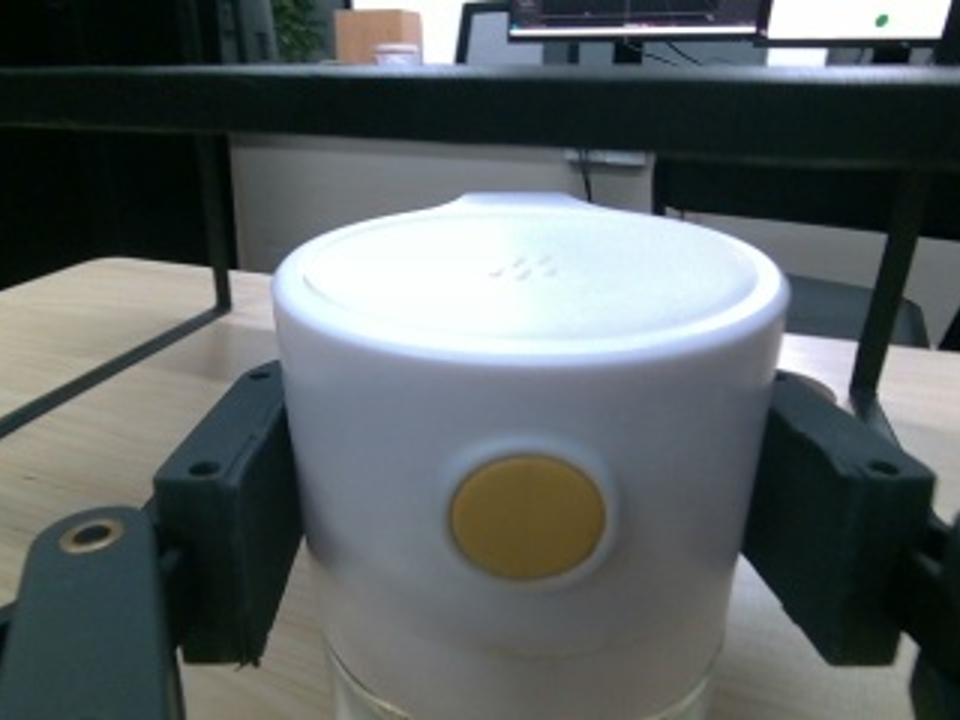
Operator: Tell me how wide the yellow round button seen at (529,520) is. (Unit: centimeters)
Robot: 1.5 cm
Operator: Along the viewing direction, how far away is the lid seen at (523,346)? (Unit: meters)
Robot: 0.058 m
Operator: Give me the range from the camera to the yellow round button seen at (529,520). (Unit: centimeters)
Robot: 6.2 cm
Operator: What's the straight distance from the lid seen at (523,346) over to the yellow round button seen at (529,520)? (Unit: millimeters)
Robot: 17 mm
